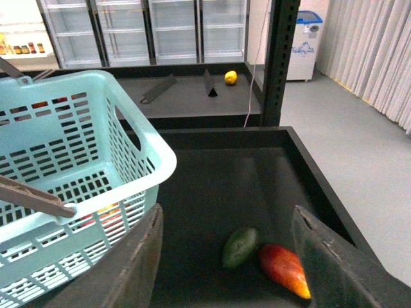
Input: What's the forward offset of the basket located at <128, 148> from the fingertips along the tool axis?
Output: approximately 0.279 m
Input: So is the basket located at <128, 148> left of the fingers, or right of them?
Output: left
